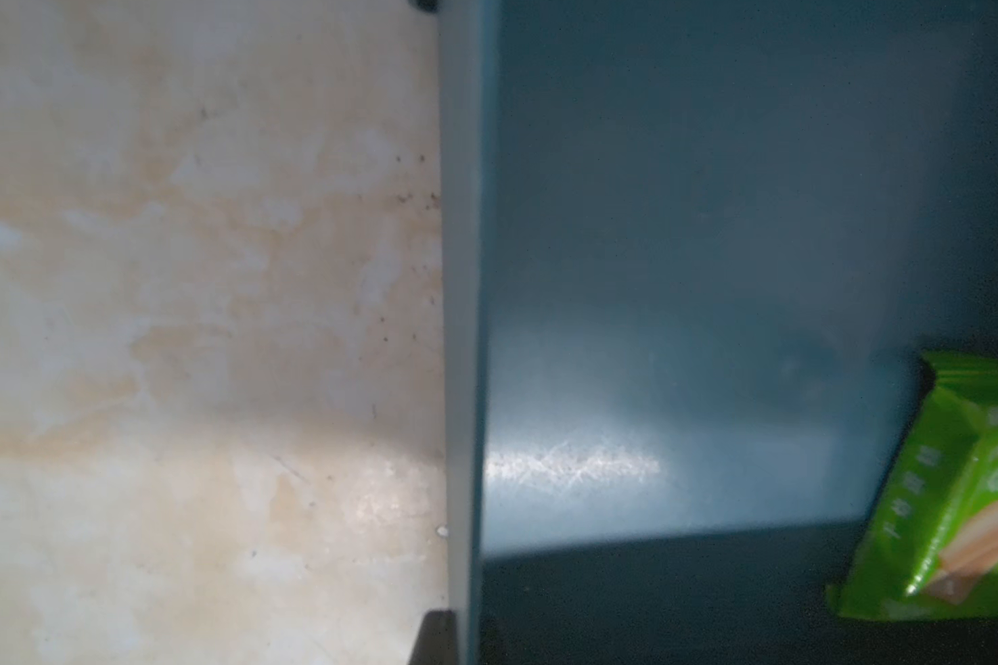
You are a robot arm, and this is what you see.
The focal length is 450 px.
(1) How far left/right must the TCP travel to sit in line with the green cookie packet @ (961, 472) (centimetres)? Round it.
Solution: right by 13 centimetres
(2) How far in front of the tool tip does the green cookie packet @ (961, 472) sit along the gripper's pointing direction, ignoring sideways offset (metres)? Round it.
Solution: approx. 0.03 metres
